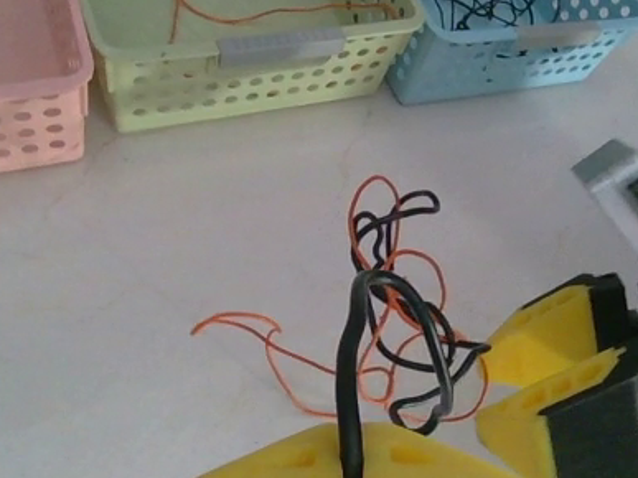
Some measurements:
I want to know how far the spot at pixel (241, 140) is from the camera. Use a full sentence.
Along the camera's viewing axis, the spot at pixel (241, 140) is 0.435 m out.
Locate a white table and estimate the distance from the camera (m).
(66, 317), 0.352 m
